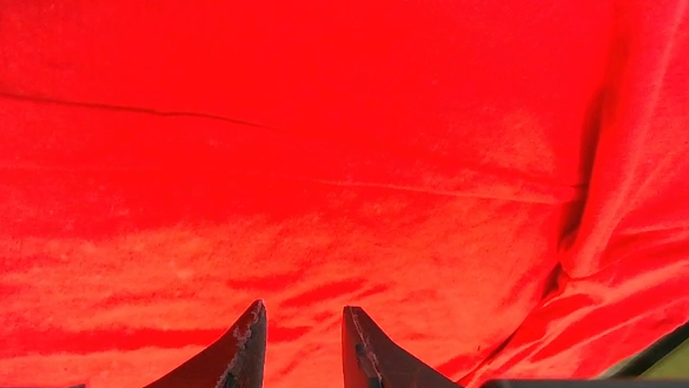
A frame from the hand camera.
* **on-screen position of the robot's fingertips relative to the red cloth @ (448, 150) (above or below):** below
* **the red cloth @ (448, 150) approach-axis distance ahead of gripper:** 0.08 m
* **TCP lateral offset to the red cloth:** right 0.06 m
